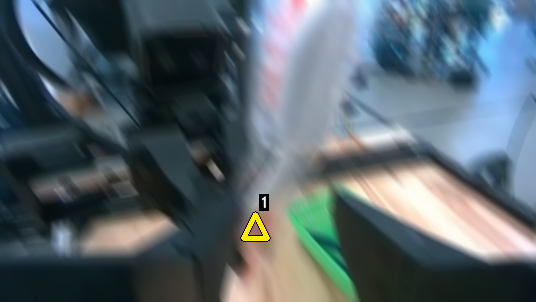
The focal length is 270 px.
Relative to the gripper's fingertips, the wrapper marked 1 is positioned 15 millimeters left, 10 millimeters down and 4 millimeters back.
